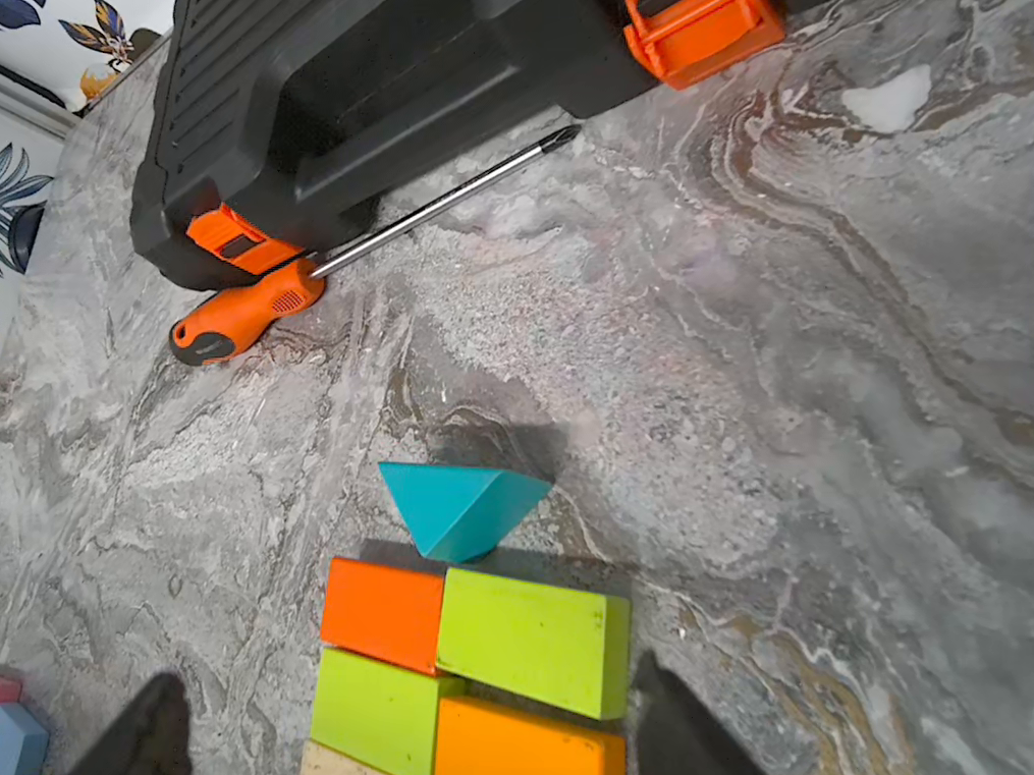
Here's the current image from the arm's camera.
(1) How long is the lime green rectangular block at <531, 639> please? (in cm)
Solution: About 6.1cm
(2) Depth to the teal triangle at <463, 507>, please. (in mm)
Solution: About 219mm
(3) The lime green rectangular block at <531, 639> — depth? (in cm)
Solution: About 20.6cm
